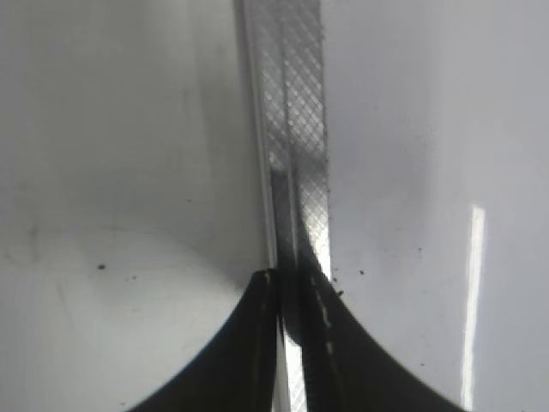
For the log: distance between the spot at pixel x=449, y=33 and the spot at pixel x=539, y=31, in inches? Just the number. 1.3
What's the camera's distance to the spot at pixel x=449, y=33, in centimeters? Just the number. 11.0
